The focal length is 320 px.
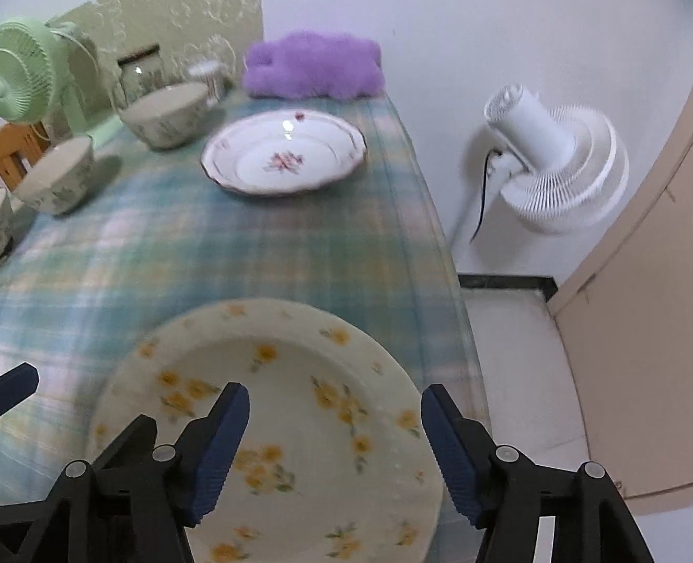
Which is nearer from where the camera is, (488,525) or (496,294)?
(488,525)

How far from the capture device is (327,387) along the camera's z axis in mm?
181

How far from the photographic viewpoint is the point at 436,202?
79.9 centimetres

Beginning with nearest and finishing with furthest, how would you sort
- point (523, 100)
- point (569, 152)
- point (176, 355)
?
point (176, 355), point (523, 100), point (569, 152)

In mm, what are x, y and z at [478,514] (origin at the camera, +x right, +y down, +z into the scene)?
(33, 56, 59)

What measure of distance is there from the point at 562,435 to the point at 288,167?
1170 mm

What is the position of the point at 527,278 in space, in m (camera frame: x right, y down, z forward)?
(0.708, -0.022, 1.125)

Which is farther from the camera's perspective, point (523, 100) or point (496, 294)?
point (496, 294)

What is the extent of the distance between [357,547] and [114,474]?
0.460ft

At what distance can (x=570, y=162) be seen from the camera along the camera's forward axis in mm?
425

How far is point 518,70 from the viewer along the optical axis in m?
0.487

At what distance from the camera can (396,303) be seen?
0.822ft

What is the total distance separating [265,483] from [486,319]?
1.097 m

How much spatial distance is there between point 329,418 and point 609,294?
109.2cm

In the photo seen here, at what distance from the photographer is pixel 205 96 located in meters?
0.342

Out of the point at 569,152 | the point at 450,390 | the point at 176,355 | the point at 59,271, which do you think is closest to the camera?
the point at 176,355

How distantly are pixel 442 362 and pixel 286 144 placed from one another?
302 mm

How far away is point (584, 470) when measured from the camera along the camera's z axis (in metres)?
0.061

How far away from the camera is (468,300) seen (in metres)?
1.140

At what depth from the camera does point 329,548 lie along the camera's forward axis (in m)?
0.136

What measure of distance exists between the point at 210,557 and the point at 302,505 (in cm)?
6.9

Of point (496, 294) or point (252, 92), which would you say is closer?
point (252, 92)

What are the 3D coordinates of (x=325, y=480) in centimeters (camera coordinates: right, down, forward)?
(-1.2, 11.8, 16.6)
